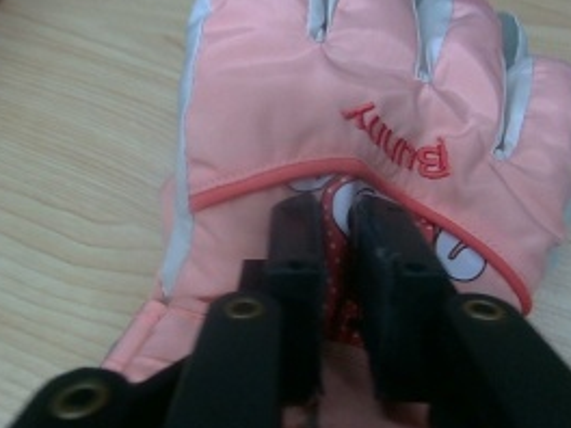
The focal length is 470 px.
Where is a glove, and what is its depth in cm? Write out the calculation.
Location: (364, 83)
Opposite edges: (180, 148), (558, 241)
Apparent span = √((558 - 180)² + (241 - 148)²) = 389 px
Real span ≈ 9.7 cm
Depth = focal length · real span / apparent span = 470 · 9.7 / 389 = 11.7 cm
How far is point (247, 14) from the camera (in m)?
0.129
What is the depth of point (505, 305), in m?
0.071
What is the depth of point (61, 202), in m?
0.196
